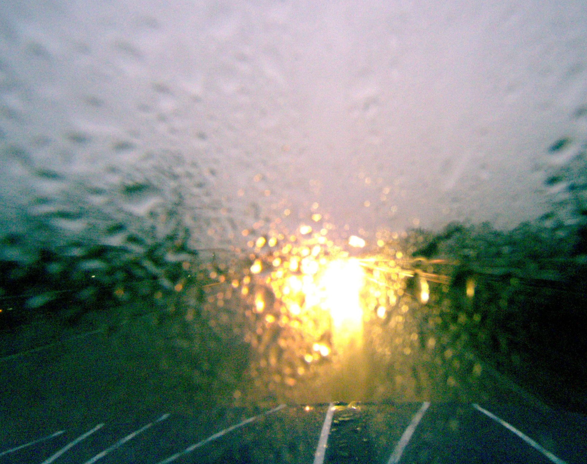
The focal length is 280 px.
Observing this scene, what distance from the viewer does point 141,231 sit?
859 inches

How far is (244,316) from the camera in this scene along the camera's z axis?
342 inches

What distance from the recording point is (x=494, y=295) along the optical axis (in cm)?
581

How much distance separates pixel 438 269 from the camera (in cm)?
1048

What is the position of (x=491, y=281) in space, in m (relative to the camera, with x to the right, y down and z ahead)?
(5.19, 1.27, 6.54)

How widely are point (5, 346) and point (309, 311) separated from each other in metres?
7.10

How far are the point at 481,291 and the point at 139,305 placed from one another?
12760 mm

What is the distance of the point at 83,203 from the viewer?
18398 mm

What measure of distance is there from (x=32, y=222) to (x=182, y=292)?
11.0m

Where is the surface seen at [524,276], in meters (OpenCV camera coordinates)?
(4.96, 0.93, 5.25)

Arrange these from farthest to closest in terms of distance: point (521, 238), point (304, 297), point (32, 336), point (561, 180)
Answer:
point (521, 238) > point (561, 180) > point (304, 297) > point (32, 336)

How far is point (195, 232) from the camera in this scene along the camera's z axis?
2691 centimetres

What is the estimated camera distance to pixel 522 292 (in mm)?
5601

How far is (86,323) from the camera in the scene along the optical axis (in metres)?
9.15

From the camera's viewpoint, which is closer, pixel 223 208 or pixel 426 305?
pixel 426 305

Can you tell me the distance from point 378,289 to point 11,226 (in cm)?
2312

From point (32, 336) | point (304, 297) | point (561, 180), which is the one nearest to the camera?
point (32, 336)

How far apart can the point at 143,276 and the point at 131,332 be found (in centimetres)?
1670

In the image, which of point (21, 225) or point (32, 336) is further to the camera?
point (21, 225)

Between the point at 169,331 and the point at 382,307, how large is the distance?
6.17 meters

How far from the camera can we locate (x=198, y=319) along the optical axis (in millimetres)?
8541

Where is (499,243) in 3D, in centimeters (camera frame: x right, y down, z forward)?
(4048, 216, 4934)

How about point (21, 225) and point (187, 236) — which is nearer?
point (21, 225)
